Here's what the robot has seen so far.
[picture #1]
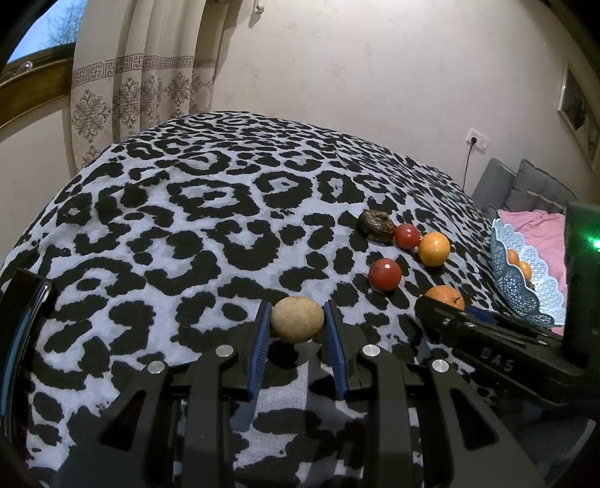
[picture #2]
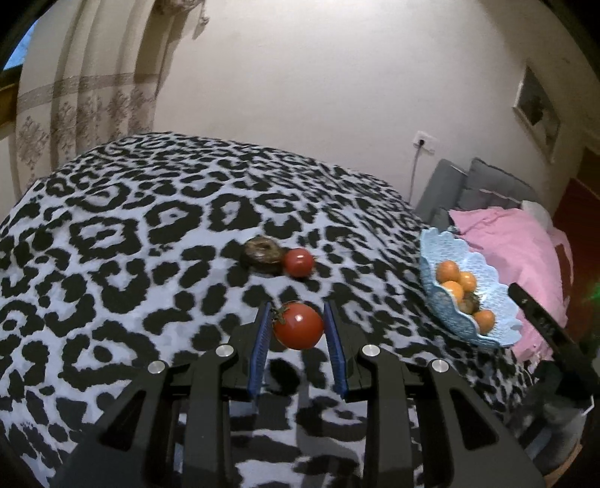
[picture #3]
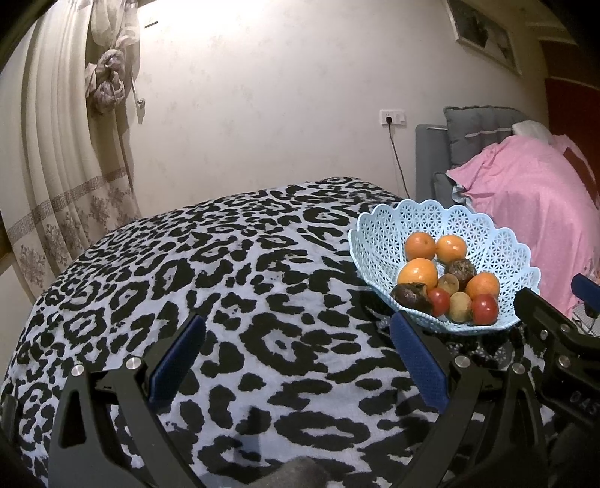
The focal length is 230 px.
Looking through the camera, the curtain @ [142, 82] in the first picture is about 42.5 centimetres away.
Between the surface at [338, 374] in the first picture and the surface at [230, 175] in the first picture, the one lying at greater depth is the surface at [230, 175] in the first picture.
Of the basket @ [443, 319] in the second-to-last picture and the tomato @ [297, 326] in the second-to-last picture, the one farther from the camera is the basket.
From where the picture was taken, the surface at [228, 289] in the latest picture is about 25.4 centimetres away.
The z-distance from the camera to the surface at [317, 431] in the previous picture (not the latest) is 11.9 centimetres.
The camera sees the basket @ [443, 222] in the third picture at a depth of 26.9 centimetres.
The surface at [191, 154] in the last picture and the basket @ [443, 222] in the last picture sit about 116.9 centimetres from each other.
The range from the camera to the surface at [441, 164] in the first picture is 111.0 centimetres.
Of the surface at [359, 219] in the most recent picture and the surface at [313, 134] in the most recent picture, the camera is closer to the surface at [359, 219] in the most recent picture.
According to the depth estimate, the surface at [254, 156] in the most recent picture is 111.2 centimetres from the camera.
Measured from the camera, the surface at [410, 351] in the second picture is 19.1 centimetres away.
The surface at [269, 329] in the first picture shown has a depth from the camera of 10.7 centimetres.
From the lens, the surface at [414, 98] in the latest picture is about 105.6 centimetres away.
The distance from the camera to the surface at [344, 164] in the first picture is 35.4 centimetres.
